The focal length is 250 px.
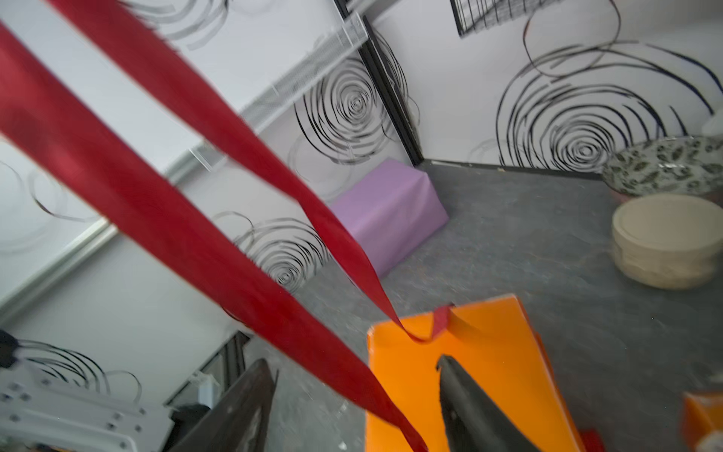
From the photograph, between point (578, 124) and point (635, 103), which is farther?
point (578, 124)

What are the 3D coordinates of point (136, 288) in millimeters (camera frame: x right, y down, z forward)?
(-493, 134, 572)

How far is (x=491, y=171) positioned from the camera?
584 mm

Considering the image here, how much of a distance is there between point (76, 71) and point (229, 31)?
279 millimetres

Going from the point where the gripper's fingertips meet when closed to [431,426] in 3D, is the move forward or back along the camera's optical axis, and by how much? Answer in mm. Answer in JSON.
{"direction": "forward", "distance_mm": 137}

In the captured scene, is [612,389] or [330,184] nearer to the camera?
[612,389]

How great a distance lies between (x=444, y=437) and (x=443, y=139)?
0.667 meters

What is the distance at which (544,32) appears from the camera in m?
0.403

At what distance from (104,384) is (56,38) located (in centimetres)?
67.1

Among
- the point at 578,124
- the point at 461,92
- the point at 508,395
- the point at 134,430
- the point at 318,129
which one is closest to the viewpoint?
the point at 508,395

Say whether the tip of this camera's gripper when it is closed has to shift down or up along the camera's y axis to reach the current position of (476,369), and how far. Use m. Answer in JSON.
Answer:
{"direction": "down", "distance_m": 0.079}

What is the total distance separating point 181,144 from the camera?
0.546 m

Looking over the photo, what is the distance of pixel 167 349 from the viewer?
2.087 feet

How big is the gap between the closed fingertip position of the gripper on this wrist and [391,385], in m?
0.217

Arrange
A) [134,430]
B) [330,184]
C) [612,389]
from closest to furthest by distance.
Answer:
[612,389] < [134,430] < [330,184]

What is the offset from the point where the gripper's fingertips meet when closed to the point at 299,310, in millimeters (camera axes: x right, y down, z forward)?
(-24, -17, 12)

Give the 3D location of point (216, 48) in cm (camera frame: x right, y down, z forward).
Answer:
(-29.1, -34.9, 53.5)

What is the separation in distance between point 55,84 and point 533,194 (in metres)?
0.589

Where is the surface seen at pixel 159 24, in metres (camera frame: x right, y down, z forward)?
(-0.374, -0.361, 0.486)

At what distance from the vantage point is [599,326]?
0.982ft

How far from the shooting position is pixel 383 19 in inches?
24.05

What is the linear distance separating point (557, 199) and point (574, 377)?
0.281m

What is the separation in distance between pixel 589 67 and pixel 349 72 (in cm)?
50.1

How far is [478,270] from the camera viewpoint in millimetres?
435

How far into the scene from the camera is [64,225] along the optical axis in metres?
0.492

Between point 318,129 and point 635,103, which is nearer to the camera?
point 635,103

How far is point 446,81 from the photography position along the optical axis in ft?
1.974
